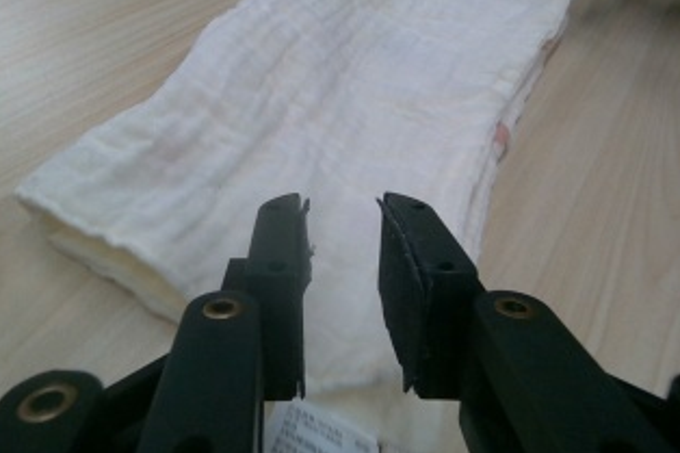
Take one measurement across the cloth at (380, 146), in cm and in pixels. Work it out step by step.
Actual size ≈ 13.7 cm
Endpoints: (204, 28), (485, 216)
Size in the image = √((485 - 204)² + (216 - 28)²) = 338 px
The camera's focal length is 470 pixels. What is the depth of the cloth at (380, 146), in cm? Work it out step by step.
Distance = focal length × actual size / size in the image = 470 × 13.7 / 338 = 19.1 cm
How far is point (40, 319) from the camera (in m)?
0.133
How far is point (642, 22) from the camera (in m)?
0.301
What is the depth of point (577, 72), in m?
0.254
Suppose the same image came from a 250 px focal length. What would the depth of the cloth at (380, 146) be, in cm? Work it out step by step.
Distance = focal length × actual size / size in the image = 250 × 13.7 / 338 = 10.1 cm
